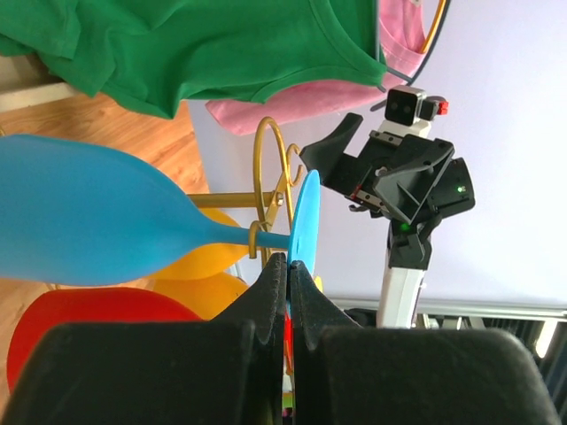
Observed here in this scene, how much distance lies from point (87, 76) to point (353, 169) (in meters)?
0.331

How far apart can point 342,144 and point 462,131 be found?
16.98 inches

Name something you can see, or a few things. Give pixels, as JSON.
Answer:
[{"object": "blue wine glass", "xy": [89, 208]}]

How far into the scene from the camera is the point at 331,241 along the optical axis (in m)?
0.942

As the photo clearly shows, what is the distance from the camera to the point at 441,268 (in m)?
0.919

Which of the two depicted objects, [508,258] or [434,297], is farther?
[434,297]

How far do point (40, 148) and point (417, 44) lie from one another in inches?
19.35

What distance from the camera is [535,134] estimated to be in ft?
2.292

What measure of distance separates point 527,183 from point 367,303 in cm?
51.6

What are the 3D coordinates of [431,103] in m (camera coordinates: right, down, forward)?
(0.171, -0.135, 0.414)

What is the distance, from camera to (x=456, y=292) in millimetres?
949

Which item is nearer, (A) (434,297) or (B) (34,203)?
(B) (34,203)

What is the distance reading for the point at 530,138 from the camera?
2.317ft

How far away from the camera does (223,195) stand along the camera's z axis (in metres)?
0.229

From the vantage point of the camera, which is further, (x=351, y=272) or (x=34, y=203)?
(x=351, y=272)

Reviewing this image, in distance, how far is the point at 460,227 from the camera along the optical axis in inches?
33.26

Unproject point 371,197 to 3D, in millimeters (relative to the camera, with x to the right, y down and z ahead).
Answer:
(99, -22, 415)

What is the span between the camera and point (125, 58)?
17.99 inches
